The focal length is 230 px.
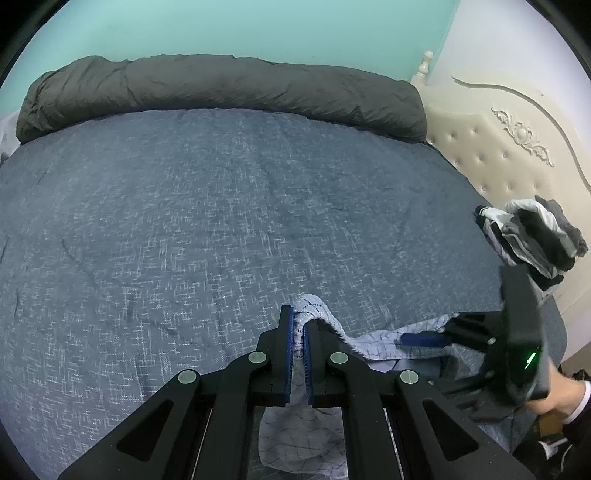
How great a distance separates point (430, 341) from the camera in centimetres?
21.7

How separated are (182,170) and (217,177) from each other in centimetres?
7.2

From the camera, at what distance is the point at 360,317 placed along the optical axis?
282 mm

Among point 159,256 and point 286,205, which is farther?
point 286,205

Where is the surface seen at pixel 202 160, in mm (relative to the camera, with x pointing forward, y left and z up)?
(405, 186, 182)

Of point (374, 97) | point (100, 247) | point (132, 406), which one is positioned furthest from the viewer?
point (374, 97)

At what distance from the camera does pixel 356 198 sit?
0.464 m

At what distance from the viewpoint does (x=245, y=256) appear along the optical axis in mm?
290

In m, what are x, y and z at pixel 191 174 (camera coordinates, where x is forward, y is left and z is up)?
(0.369, 0.191, 0.141)

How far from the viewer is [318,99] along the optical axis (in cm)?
68.8

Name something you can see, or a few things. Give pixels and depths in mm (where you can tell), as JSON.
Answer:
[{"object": "bed", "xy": [222, 207], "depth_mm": 337}, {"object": "headboard", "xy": [480, 148], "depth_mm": 700}, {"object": "light blue checked garment", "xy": [314, 306]}, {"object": "dark grey rolled blanket", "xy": [222, 85], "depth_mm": 545}]

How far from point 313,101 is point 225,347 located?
2.624ft

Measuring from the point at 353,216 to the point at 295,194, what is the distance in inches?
4.50

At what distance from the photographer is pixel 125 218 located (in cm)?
26.7

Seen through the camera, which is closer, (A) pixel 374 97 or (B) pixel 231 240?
(B) pixel 231 240

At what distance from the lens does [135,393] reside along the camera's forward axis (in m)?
0.150

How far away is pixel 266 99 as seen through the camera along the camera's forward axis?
2.057 ft

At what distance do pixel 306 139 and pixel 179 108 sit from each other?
0.413 meters
